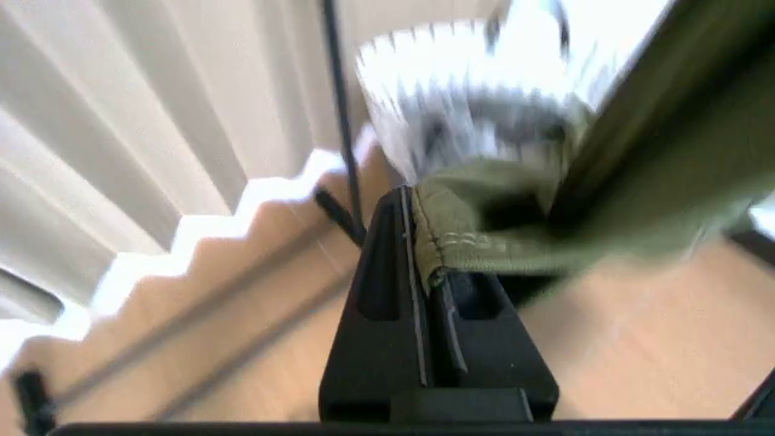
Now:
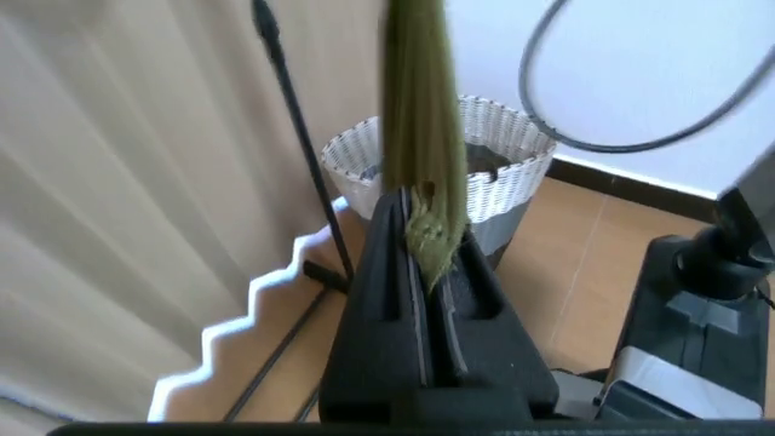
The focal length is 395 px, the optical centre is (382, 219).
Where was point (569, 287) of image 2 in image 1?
[610, 327]
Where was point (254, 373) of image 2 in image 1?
[220, 284]
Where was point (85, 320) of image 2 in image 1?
[28, 165]
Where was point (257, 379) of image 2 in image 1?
[219, 291]
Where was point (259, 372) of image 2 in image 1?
[225, 285]
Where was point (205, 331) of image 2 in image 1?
[183, 218]
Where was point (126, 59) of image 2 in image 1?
out of view
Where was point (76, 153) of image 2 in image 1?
out of view
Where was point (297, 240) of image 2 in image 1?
[316, 156]
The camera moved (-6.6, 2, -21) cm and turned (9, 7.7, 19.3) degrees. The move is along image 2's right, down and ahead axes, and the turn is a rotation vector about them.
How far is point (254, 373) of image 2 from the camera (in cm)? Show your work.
Same point in image 1: (220, 284)
Lens distortion: small
Corrected for the turn = (220, 284) rotated by (-9, -7.7, -19.3) degrees = (191, 422)
Shift in x = 191 - 254 = -63 px
Pixels from centre = 191 - 382 = -191 px
Depth = (focal length · move right - pixels from centre · move ahead) / shift = (395 · (-6.6) - (-191) · (-21)) / (-63) = (-2607 - 4011) / (-63) = -6618 / (-63) = 105.0 cm
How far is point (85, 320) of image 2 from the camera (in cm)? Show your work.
Same point in image 1: (28, 165)
Lens distortion: small
Corrected for the turn = (28, 165) rotated by (-9, -7.7, -19.3) degrees = (-74, 373)
Shift in x = -74 - 85 = -159 px
Pixels from centre = -74 - 382 = -456 px
Depth = (focal length · move right - pixels from centre · move ahead) / shift = (395 · (-6.6) - (-456) · (-21)) / (-159) = (-2607 - 9576) / (-159) = -12183 / (-159) = 76.6 cm
